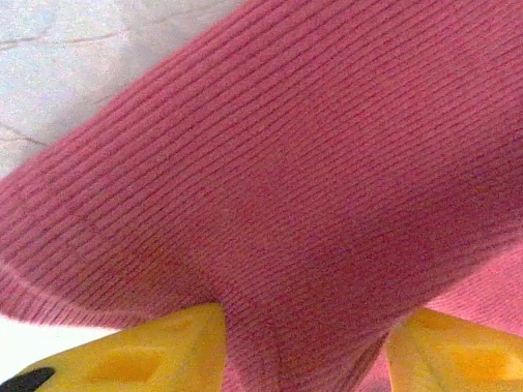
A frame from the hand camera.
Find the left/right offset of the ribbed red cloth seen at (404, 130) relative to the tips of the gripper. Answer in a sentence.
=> With respect to the gripper tips, the lateral displacement of the ribbed red cloth is 0.018 m to the right.
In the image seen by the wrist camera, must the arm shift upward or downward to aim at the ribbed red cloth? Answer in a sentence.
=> For pointing at the ribbed red cloth, the required shift in the wrist image is up.
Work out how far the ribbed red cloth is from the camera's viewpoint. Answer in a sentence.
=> Measured from the camera, the ribbed red cloth is 0.073 m away.
